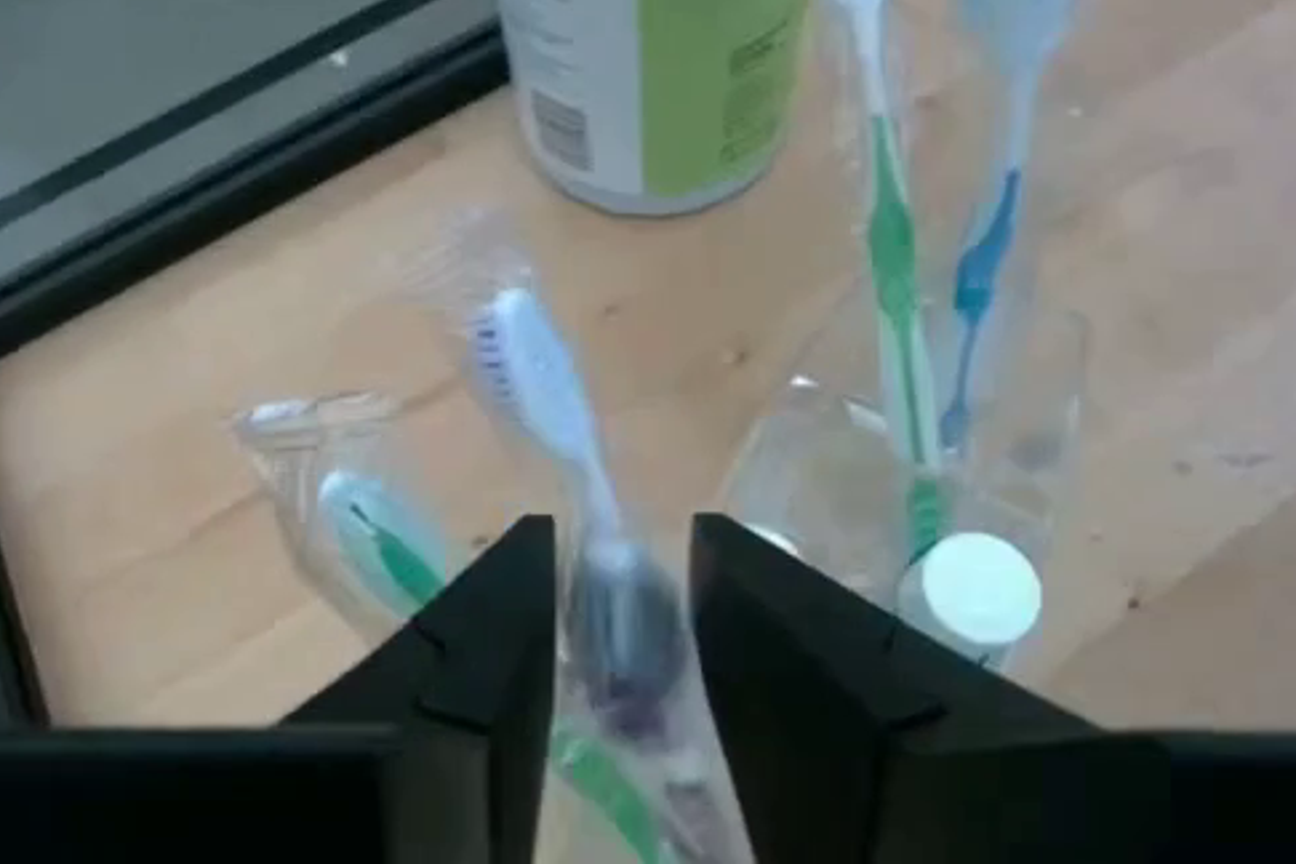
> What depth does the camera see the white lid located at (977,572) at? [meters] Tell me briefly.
0.143 meters or so.
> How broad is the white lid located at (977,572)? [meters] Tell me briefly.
Probably around 0.019 meters.
